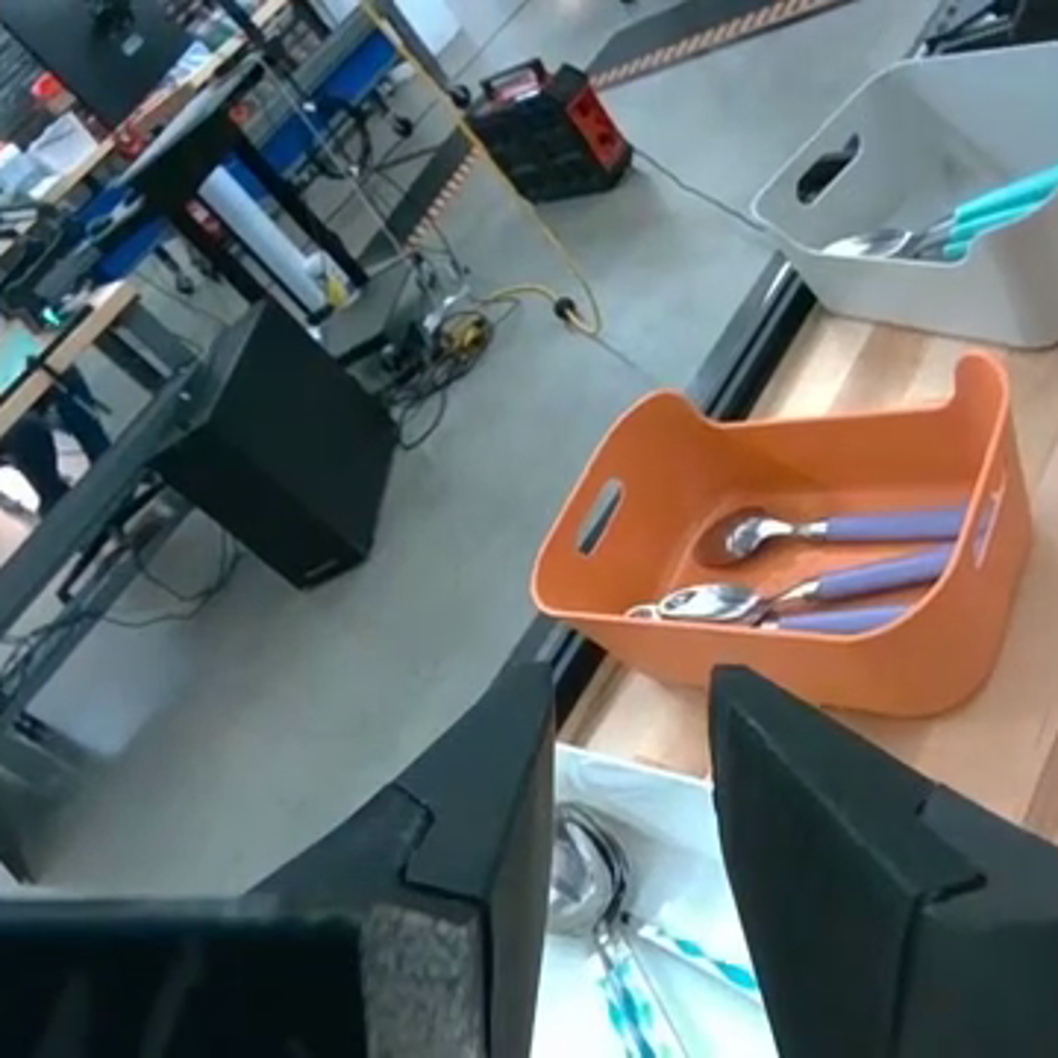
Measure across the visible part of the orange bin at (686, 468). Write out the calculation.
True size ≈ 21.5 cm
Opposite edges: (532, 588), (1030, 523)
Size in pixels = √((1030 − 532)² + (588 − 523)²) = 502 px
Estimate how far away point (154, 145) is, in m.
2.818
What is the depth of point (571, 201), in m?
3.334
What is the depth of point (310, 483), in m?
2.449
